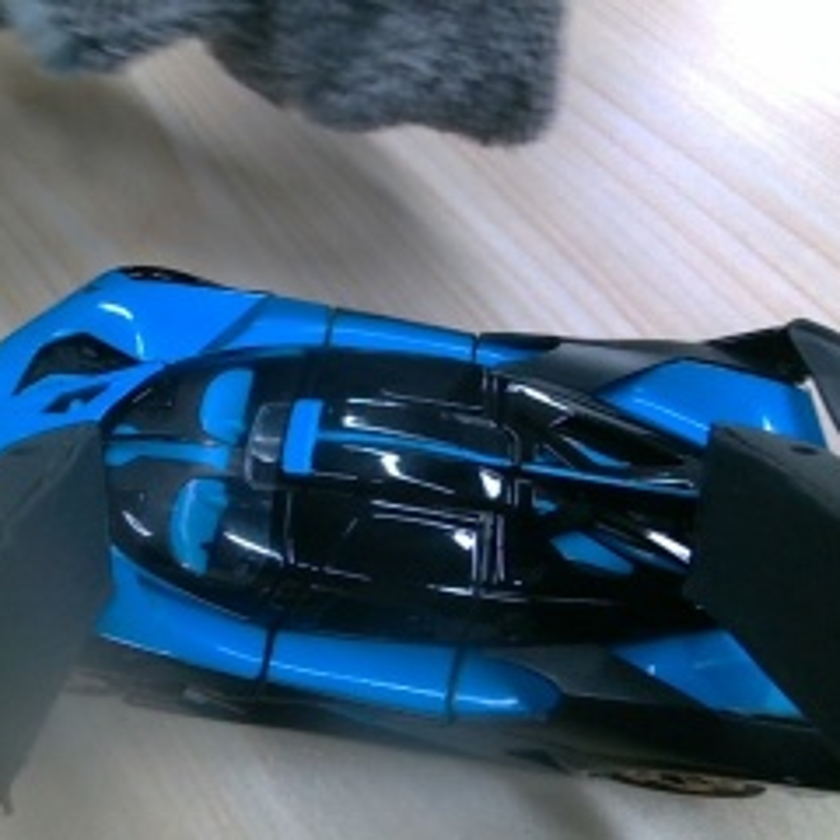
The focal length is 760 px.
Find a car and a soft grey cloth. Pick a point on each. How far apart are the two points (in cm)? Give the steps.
Car: pixel (400, 491), depth ≈ 10.3 cm
Soft grey cloth: pixel (442, 64), depth ≈ 11.3 cm
Difference across the image ≈ 6.3 cm
Depth difference = 11.3 − 10.3 = 1.0 cm
Distance = √(difference across the image² + depth difference²) = √(6.3² + 1.0²) = 6.4 cm
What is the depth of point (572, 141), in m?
0.189
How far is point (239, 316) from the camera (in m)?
0.118
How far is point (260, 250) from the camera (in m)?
0.166
